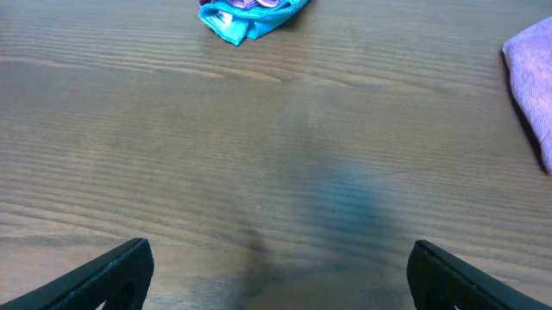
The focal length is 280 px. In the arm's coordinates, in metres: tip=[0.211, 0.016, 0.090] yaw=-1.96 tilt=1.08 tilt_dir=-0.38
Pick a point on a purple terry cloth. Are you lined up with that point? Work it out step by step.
Purple terry cloth: at (536, 84)
Where the gripper would land if lowered vertically: (275, 302)
Error right in the picture ≈ 0.246 m
Error up in the picture ≈ 0.184 m
Picture right, in the arm's axes = (cos(yaw), sin(yaw)) = (cos(-1.96), sin(-1.96)) = (-0.379, -0.925)
Picture up, in the arm's axes = (-sin(yaw), cos(yaw)) = (0.925, -0.379)
Move = error right × picture right + error up × picture up = 0.246 × (-0.379, -0.925) + 0.184 × (0.925, -0.379) = (0.077, -0.297) m
Target = tip + move = (0.211, 0.016) + (0.077, -0.297) = (0.288, -0.281) m
Length of the move = √(0.077² + (-0.297)²) = 0.307 m
Lined up (within 0.02 m)? 0.307 ≥ 0.02, so no
